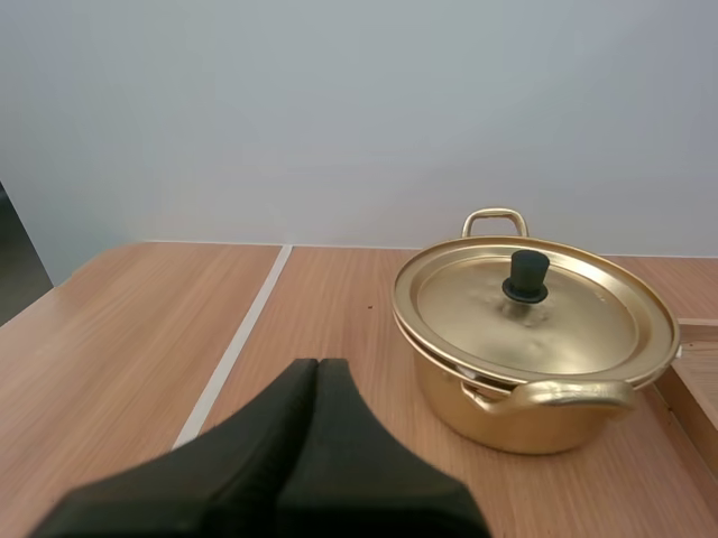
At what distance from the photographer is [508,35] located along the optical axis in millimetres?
384

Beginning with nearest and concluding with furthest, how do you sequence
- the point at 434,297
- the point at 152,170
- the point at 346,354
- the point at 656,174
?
the point at 434,297
the point at 346,354
the point at 656,174
the point at 152,170

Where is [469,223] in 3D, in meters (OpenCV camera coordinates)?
(0.085, -0.037, 0.363)

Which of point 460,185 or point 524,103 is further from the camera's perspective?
point 460,185

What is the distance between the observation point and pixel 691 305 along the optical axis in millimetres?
394

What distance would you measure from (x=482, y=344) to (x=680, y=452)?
145mm

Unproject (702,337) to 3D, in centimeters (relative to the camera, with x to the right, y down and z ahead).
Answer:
(26.1, 5.4, 33.5)

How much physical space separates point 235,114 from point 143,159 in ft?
0.41

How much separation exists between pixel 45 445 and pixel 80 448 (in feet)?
0.08

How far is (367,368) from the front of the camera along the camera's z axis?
33.2 centimetres

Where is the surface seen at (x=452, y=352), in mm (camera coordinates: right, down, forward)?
(46, 46, 235)

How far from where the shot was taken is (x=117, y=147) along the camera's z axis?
1.555 feet

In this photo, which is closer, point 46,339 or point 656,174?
point 46,339

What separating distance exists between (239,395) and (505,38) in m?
0.37

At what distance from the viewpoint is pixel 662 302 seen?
27.0cm

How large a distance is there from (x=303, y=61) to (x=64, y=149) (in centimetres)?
29.3

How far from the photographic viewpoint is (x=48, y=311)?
403 millimetres

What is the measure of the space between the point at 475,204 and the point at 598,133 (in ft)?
0.44

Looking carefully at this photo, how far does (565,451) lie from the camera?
0.856ft

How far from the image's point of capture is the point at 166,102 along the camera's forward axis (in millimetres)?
444

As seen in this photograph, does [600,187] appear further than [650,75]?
Yes

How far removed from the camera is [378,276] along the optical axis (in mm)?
450

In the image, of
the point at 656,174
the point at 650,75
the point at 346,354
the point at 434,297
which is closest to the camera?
the point at 434,297
